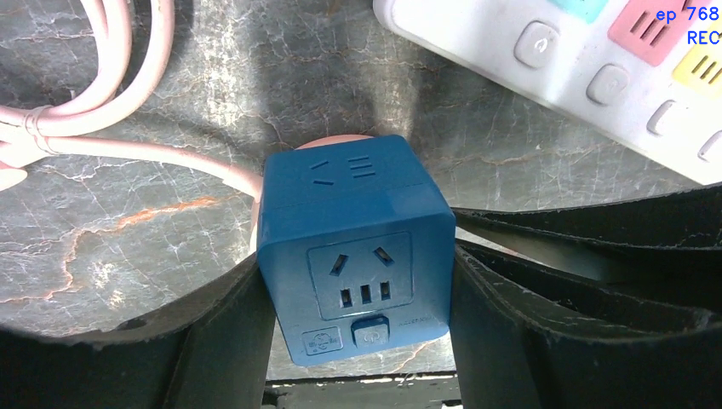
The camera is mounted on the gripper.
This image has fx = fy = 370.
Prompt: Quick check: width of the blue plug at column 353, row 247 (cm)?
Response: 6.0

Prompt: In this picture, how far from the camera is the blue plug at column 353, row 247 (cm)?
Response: 11.0

